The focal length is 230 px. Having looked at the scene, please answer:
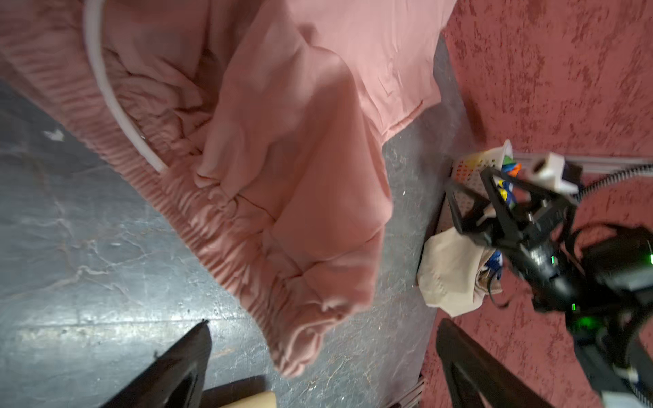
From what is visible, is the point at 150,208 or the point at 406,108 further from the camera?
the point at 406,108

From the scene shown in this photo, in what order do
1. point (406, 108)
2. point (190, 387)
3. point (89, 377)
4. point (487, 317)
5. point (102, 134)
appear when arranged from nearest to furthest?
point (190, 387) → point (102, 134) → point (89, 377) → point (406, 108) → point (487, 317)

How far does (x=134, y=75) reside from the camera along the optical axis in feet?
0.410

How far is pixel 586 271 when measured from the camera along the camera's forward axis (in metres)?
0.274

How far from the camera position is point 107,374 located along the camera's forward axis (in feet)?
0.501

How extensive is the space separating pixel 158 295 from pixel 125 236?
4.8 centimetres

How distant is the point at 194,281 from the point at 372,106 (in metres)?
0.268

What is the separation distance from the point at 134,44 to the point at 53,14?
0.090 feet

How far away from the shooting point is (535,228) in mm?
251

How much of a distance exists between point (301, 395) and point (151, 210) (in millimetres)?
289

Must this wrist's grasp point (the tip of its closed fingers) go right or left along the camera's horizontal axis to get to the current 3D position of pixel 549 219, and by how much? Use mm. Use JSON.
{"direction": "right", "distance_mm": 249}

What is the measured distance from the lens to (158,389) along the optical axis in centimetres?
6.6

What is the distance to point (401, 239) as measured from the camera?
446 millimetres

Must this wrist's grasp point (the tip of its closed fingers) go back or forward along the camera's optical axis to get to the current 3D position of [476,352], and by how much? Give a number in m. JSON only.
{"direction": "back", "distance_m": 0.020}

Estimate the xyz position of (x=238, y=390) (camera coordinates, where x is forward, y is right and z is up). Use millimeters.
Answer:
(230, -86, -177)

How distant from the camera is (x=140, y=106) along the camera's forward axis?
0.128 meters

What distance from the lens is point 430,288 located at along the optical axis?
50.7 cm

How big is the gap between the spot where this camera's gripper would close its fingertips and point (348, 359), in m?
0.345

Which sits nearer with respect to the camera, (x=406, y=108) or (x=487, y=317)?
(x=406, y=108)

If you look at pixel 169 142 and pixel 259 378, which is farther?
pixel 259 378

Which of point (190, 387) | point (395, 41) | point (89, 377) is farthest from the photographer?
point (395, 41)

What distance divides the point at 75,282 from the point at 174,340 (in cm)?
7.8

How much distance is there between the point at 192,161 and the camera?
0.475 ft

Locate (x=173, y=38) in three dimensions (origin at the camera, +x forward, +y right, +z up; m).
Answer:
(0.132, -0.087, 0.088)

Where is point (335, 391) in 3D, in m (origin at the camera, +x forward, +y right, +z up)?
(0.364, 0.018, -0.281)

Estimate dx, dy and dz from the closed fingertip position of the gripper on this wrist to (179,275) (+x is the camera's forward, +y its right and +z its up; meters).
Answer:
(0.080, -0.109, -0.001)

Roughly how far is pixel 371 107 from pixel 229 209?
227mm
